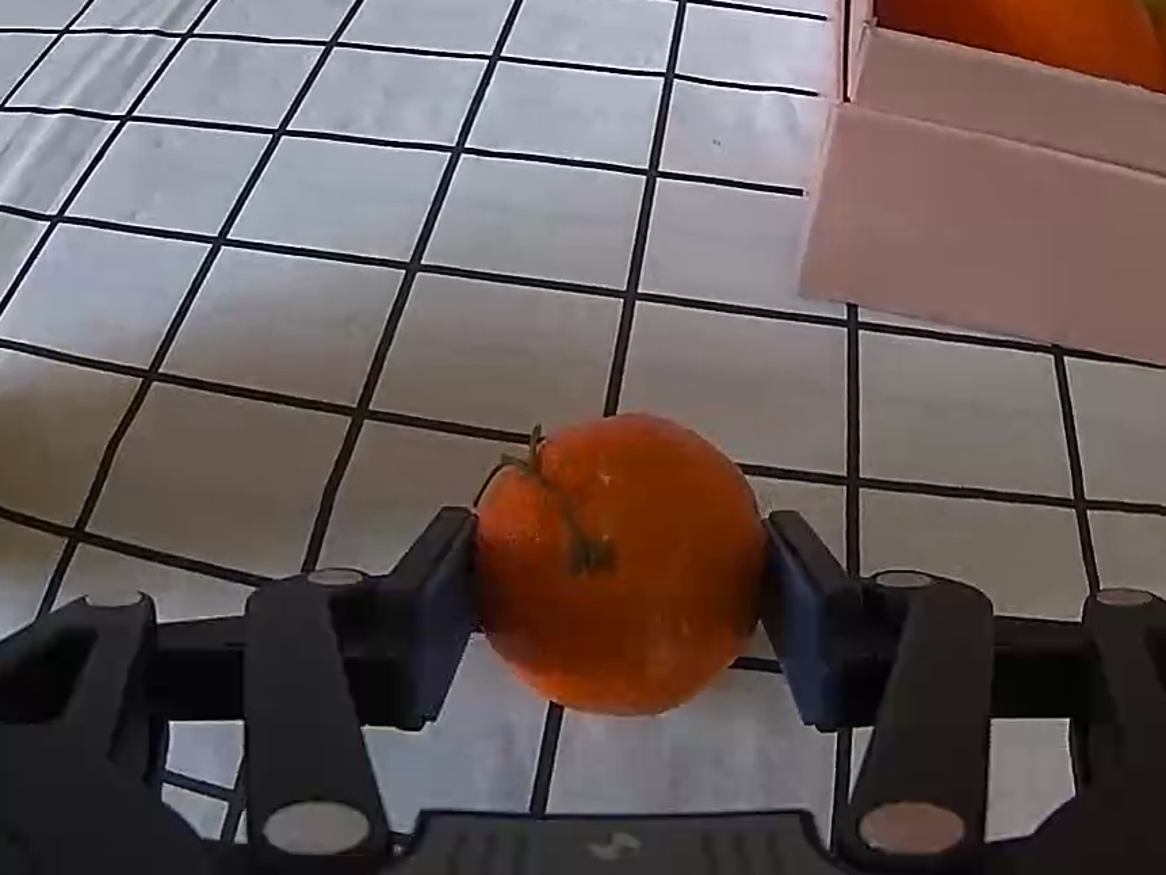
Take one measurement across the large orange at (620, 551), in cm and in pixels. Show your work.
True size ~ 3.8 cm
Edges: (620, 415), (620, 713)
Apparent size = 713 - 415 = 298 px
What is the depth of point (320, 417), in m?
0.186
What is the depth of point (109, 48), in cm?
26.5
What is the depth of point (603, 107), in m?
0.251
